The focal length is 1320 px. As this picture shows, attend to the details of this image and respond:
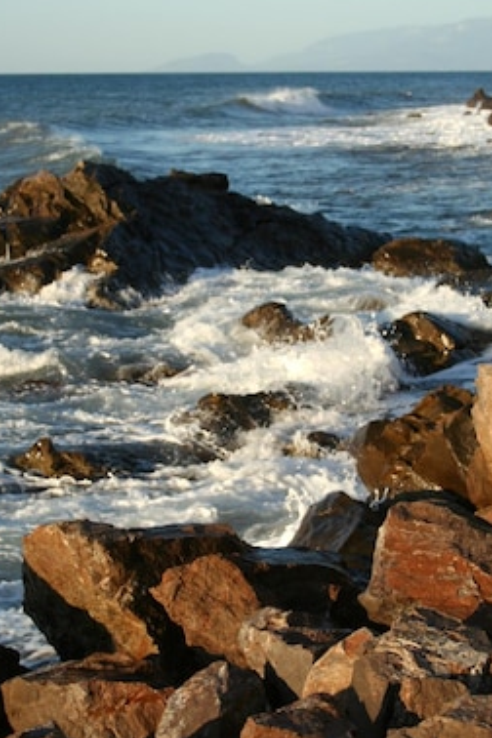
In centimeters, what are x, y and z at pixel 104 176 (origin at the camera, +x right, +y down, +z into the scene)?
(-229, -312, 2137)

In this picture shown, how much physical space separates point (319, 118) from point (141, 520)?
58487mm

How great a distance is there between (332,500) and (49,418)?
5129mm

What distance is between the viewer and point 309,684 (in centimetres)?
561

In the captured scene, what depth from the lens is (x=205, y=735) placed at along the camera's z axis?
5.23 meters

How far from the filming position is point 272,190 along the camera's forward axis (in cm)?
3205

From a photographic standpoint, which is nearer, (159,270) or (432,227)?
(159,270)

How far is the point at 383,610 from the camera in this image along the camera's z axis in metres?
6.58

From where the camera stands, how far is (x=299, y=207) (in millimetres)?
28564

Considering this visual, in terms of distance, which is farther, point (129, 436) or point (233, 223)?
point (233, 223)

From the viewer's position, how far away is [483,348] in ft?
51.1

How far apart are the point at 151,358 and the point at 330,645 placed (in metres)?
10.0

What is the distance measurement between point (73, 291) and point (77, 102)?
203 ft

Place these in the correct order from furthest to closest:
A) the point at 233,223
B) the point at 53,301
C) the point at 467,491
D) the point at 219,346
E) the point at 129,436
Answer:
1. the point at 233,223
2. the point at 53,301
3. the point at 219,346
4. the point at 129,436
5. the point at 467,491

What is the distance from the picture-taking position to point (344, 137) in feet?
169

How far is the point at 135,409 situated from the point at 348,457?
3087mm

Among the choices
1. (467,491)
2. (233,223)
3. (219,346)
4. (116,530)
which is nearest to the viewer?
(116,530)

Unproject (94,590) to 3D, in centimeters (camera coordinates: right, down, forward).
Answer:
(-77, 113, 672)

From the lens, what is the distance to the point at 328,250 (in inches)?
855

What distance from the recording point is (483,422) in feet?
29.0

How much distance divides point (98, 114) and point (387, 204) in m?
37.6

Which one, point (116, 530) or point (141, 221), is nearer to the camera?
point (116, 530)

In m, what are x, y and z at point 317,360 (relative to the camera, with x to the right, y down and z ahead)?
(0.75, -0.09, 13.91)
